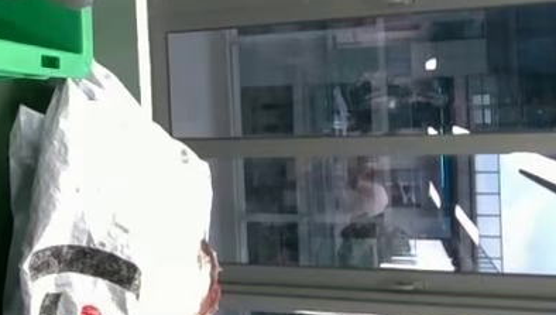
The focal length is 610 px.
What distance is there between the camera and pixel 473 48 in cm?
218.4

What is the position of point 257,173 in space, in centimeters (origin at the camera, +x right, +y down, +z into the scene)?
(-8.7, 5.7, 235.0)

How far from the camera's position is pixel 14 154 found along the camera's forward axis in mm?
463

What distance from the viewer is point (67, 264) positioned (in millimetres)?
445

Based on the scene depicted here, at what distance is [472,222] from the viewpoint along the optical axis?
7.344 ft

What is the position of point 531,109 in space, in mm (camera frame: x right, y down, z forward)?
(818, -165, 2175)

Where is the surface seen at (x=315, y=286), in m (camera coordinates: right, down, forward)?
(0.123, 0.466, 2.322)

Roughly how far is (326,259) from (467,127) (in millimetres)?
676

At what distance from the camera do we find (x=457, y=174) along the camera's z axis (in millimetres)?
2233

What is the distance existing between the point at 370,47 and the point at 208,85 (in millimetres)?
617

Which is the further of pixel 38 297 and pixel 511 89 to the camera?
pixel 511 89

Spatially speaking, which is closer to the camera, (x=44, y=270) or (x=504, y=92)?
(x=44, y=270)

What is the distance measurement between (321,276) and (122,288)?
189.5 cm

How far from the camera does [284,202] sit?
2.34 m

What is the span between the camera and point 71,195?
45.1cm

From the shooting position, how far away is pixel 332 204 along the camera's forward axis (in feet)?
7.59

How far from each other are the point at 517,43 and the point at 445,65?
23.0 cm

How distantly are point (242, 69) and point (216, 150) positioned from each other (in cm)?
32.7

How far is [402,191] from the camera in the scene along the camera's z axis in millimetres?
2269

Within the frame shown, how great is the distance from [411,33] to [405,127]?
332 millimetres

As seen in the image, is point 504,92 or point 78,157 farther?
point 504,92
